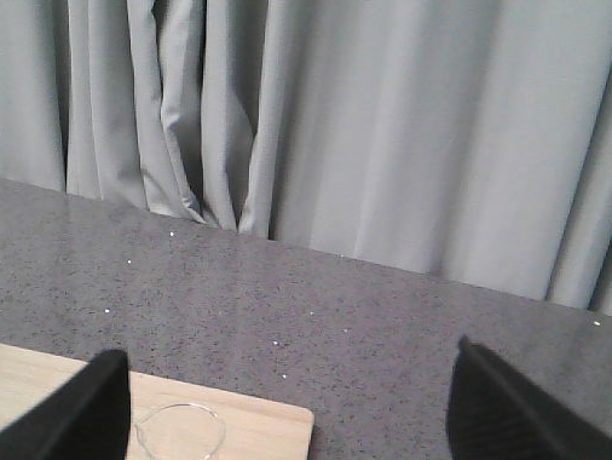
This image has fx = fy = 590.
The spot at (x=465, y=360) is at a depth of 4.3 inches.
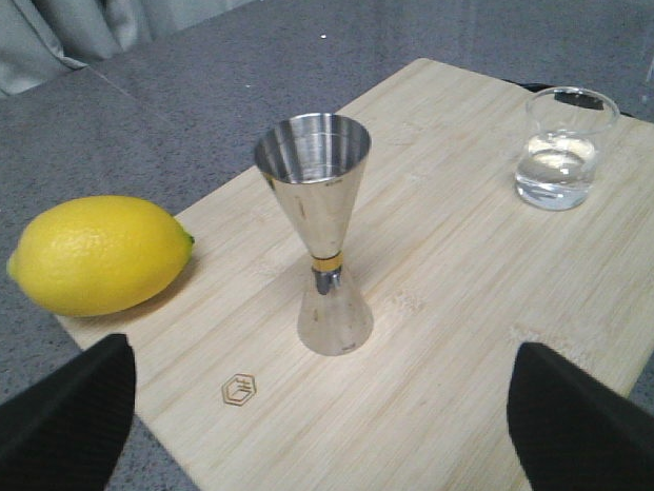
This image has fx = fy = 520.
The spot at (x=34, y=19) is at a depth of 20.3 inches.
